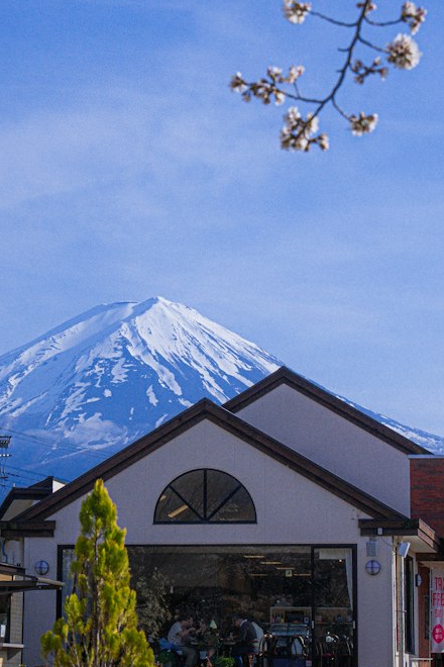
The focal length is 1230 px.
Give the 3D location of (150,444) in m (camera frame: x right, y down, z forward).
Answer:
(-1.62, 2.50, 27.84)

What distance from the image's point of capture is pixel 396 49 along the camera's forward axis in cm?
522

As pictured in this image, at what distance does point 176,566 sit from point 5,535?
13.1 ft

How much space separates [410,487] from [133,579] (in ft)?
25.4

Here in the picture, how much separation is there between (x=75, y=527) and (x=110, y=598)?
2038 centimetres

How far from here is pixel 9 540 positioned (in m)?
29.0

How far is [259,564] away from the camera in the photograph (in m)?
28.0

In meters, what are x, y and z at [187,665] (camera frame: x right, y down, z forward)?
(-0.80, 7.55, 28.09)

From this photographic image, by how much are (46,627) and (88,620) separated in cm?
1971

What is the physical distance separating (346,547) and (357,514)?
751 millimetres

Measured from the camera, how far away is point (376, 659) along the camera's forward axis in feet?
86.9

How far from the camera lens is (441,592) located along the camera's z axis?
34.3 m

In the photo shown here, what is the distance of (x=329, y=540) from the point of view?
2729cm

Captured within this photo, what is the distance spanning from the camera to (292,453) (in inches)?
1086

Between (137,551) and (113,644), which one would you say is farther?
(137,551)

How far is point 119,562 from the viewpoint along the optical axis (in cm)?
851

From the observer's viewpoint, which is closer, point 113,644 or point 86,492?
point 113,644

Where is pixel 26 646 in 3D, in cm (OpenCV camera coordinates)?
(-447, 716, 2801)

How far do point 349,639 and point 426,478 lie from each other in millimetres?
6098

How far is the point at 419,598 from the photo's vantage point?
31567mm
